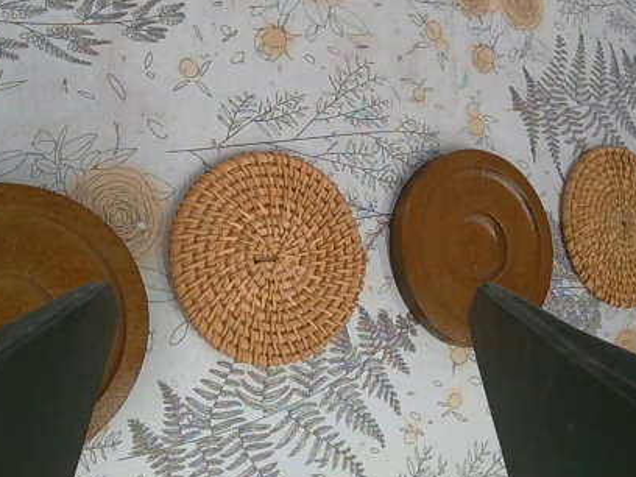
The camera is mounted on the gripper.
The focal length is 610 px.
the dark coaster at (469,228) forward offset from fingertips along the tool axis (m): 0.131
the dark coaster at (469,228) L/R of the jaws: right
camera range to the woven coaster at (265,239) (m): 0.281
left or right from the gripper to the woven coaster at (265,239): left
